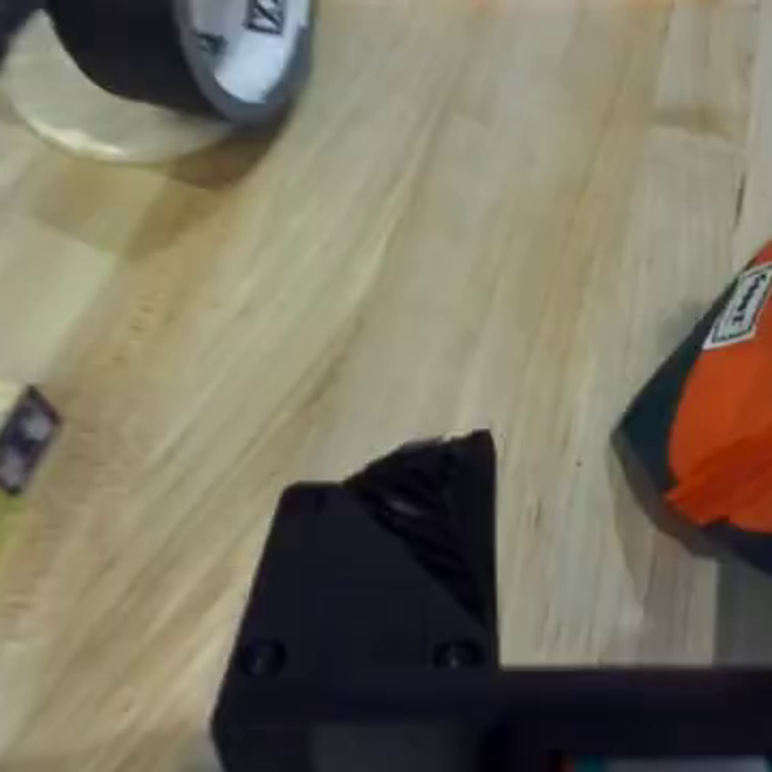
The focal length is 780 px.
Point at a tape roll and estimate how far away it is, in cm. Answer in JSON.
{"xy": [202, 56], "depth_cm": 25.2}
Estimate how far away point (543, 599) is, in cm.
24.8
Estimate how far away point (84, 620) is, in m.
0.227
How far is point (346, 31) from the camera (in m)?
0.360
